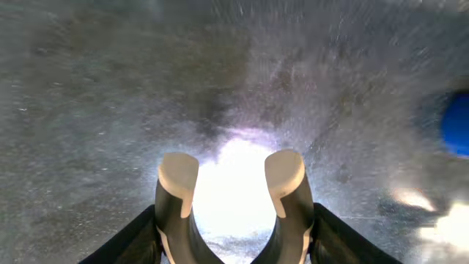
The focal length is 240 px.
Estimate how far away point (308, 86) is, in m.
0.30
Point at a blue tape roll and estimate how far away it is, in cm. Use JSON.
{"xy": [458, 125], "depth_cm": 29.4}
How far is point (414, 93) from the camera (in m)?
0.31
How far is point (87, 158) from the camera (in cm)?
28.8
